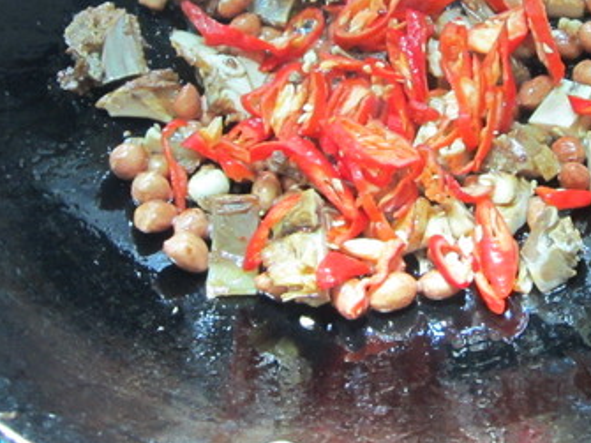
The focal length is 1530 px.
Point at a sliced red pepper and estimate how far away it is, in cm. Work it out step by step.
Pixel: (494, 256)
Edges: (489, 200), (500, 311)
Apparent size = √((500 - 489)² + (311 - 200)²) = 112 px
Real size ≈ 3.3 cm
Depth = focal length × real size / apparent size = 1530 × 3.3 / 112 = 45.1 cm
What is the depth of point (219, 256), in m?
0.461
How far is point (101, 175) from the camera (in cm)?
48.0
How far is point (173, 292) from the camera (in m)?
0.461
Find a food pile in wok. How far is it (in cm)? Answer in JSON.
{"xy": [404, 60], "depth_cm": 49.4}
